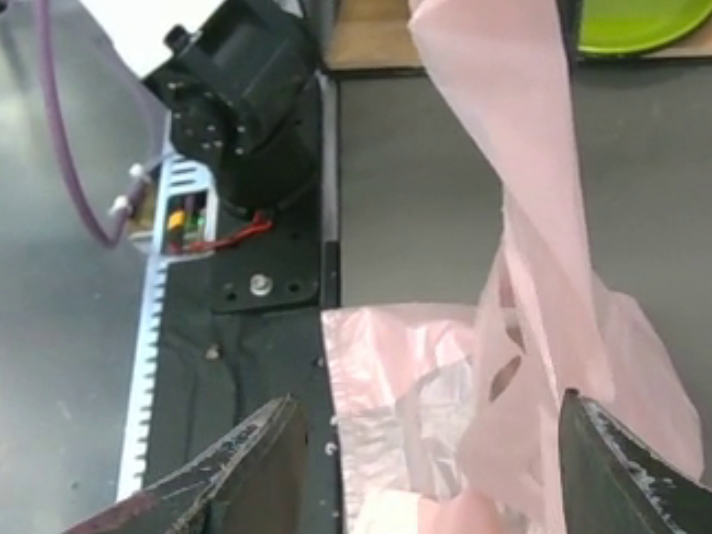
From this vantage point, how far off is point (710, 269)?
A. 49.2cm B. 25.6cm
A.
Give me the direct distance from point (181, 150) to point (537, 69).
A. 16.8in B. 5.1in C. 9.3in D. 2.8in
A.
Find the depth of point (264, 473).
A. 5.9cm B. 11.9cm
B.
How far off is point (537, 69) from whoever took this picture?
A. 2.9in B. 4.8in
B.
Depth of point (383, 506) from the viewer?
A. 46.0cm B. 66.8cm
A.
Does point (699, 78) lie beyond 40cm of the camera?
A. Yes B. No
A.
